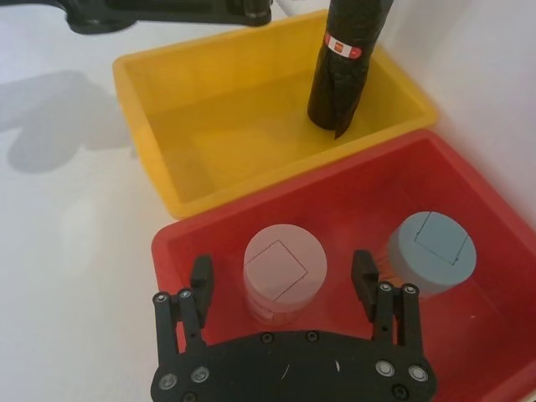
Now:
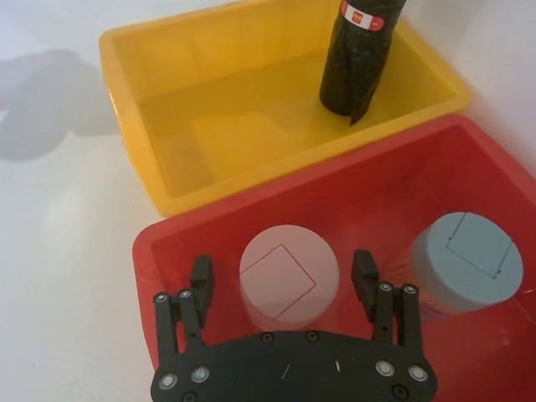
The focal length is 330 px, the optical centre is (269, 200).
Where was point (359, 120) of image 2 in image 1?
[343, 133]
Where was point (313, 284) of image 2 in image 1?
[305, 272]
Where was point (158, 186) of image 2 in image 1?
[171, 193]
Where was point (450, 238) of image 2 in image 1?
[417, 232]
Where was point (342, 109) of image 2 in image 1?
[328, 124]
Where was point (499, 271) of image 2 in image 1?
[457, 259]
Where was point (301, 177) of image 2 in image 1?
[294, 185]
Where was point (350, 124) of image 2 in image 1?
[335, 137]
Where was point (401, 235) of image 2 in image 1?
[381, 235]
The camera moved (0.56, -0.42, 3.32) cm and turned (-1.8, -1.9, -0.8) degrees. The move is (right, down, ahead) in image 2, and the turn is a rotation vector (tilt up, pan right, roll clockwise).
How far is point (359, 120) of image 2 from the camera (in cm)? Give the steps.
In image 1: (343, 133)
Lens distortion: small
With the camera's turn undone = (343, 133) rotated by (1.8, 1.9, 0.8) degrees = (356, 123)
Disparity in x = 356 - 359 = -3 px, too small to triangulate
Depth by eye ≈ 30.6 cm
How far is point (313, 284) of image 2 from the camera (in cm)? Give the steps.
In image 1: (305, 272)
Lens distortion: small
With the camera's turn undone = (305, 272) rotated by (1.8, 1.9, 0.8) degrees = (315, 262)
Disparity in y = 262 - 284 = -22 px
Pixels from centre = 262 - 200 = 62 px
Depth = (focal length · move down - pixels from centre · move ahead) / disparity = (330 · (-0.42) - 62 · 3.32) / (-22) = (-138.6 - 205.84) / (-22) = -344.44 / (-22) = 15.7 cm
